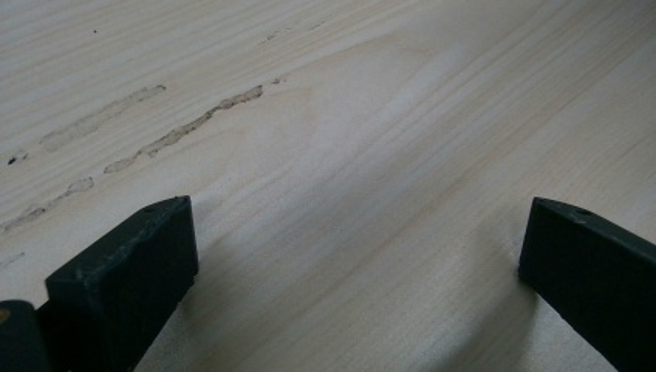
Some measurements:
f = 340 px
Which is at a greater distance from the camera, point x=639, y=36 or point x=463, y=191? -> Point x=639, y=36
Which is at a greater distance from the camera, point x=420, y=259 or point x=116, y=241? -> Point x=420, y=259
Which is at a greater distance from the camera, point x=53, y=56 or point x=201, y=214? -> Point x=53, y=56
